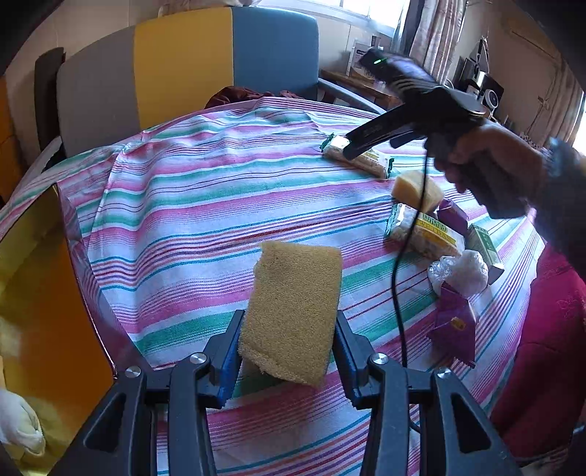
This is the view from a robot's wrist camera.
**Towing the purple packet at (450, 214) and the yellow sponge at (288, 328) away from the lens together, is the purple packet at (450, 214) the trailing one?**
no

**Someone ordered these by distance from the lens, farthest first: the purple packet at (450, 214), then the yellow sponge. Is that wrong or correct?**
correct

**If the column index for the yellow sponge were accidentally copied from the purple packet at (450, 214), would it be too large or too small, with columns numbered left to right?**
too large

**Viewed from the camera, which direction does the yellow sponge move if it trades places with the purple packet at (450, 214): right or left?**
right

